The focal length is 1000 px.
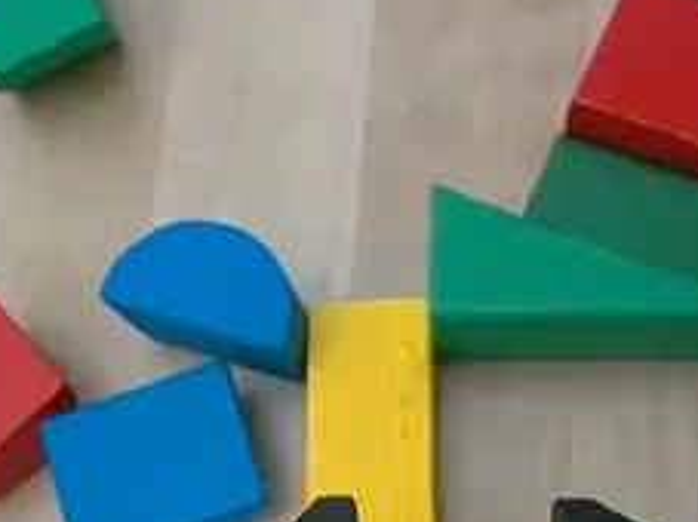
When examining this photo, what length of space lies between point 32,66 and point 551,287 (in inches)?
4.88

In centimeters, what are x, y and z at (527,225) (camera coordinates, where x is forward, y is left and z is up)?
(18.3, -3.2, 0.6)

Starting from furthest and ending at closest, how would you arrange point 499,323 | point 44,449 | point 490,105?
point 490,105
point 44,449
point 499,323

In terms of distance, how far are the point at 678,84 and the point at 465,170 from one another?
4.7cm

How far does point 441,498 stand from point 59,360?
0.088 meters

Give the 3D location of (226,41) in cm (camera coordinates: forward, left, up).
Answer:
(23.9, 2.8, 5.0)

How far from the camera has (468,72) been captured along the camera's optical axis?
0.228m

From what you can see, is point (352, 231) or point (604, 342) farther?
point (352, 231)

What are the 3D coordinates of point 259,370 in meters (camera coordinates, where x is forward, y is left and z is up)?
(0.202, 0.018, -0.022)

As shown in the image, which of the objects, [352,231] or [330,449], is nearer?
[330,449]

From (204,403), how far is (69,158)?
79 mm

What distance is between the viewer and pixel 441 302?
0.180 m

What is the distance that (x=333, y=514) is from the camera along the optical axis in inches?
3.88

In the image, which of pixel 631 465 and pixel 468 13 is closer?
pixel 631 465

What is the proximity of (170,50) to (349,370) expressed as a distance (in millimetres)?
95

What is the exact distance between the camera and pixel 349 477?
0.599 ft

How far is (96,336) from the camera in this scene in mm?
218

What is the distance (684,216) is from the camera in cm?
19.3

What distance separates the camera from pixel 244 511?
0.182 meters

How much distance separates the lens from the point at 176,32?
24.1 centimetres

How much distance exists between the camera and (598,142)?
0.200 meters

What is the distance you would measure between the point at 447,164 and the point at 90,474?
100mm

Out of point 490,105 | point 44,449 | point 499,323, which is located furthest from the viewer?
point 490,105
